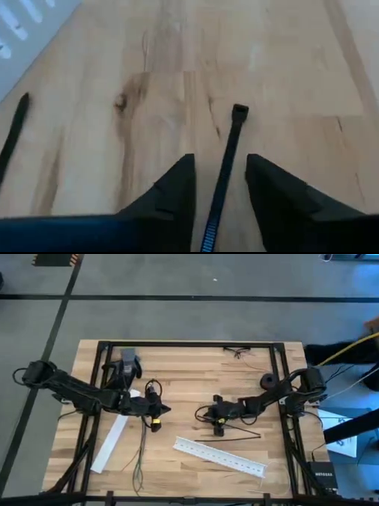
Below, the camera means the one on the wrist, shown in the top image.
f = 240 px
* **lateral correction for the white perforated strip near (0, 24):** left
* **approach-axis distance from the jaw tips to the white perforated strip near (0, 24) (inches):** 1.5
